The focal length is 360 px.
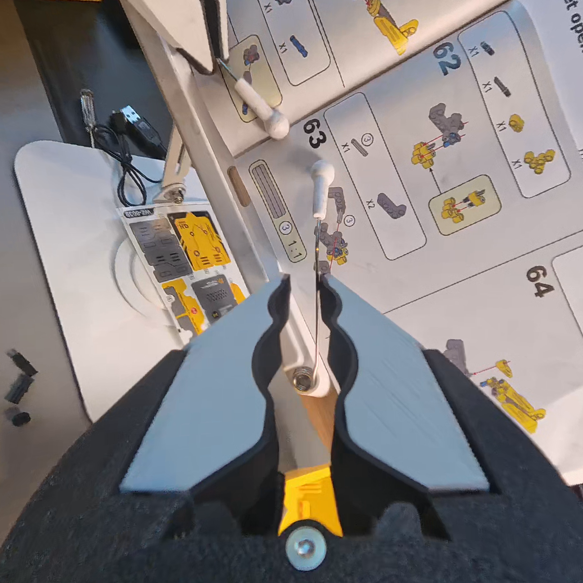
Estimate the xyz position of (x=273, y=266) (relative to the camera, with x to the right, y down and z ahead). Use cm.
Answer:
(-0.7, -1.0, 16.4)

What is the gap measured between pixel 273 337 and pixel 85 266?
22.5 centimetres

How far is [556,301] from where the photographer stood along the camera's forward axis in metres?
0.140

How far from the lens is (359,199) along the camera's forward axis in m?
0.158

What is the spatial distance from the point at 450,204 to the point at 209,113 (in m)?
0.110

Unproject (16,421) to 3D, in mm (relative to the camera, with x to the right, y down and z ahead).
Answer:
(-157, 75, 212)

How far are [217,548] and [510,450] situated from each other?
55mm

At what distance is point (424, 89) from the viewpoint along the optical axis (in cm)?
14.9

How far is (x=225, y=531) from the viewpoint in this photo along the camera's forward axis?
55 mm

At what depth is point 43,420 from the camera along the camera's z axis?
22.6 centimetres

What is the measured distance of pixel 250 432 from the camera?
71mm

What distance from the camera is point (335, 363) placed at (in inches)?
4.17

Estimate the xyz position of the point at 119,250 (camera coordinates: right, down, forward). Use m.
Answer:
(-0.131, -0.030, 0.290)

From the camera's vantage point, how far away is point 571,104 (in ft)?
0.452

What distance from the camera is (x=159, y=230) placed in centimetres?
31.5
